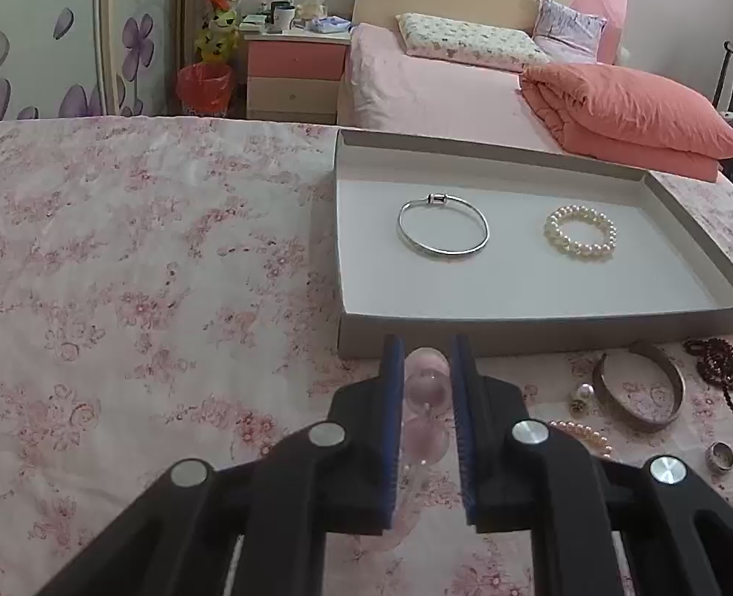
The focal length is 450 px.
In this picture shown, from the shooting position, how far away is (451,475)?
0.20 m

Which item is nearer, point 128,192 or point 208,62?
point 128,192

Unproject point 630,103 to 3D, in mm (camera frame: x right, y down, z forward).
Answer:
(775, -562, 1076)

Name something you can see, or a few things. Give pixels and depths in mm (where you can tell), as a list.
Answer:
- silver bangle [442,227]
- pink bead necklace [426,392]
- white pearl bracelet [580,234]
- wide metal bangle [638,394]
- shallow grey tray [538,328]: 230 mm

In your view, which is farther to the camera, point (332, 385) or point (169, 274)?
point (169, 274)

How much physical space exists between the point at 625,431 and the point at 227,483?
22.7 cm

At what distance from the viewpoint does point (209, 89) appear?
1.71 meters

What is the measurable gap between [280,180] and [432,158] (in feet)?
0.44

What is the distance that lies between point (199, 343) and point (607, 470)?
0.21 metres

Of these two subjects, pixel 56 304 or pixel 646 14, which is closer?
pixel 56 304

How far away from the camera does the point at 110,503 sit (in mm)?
163

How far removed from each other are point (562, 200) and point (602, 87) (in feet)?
3.36

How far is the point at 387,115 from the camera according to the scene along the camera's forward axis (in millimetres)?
1197

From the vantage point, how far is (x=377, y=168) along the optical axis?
37.1 centimetres

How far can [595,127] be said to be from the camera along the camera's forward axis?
110.3cm

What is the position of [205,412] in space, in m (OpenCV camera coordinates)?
(-0.079, 0.057, 0.207)

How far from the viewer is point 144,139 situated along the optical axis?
0.38 meters

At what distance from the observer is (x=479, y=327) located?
225mm
